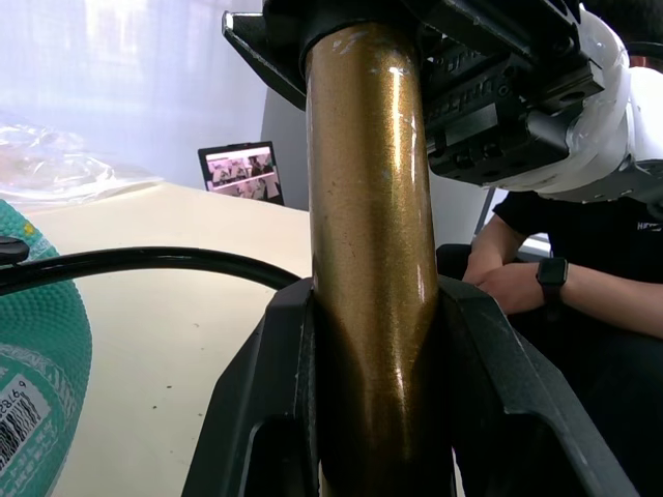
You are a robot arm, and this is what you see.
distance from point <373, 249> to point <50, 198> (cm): 46.7
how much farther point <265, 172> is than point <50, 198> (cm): 58.4
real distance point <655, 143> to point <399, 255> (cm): 15.5
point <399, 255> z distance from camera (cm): 7.3
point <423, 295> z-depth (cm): 7.4
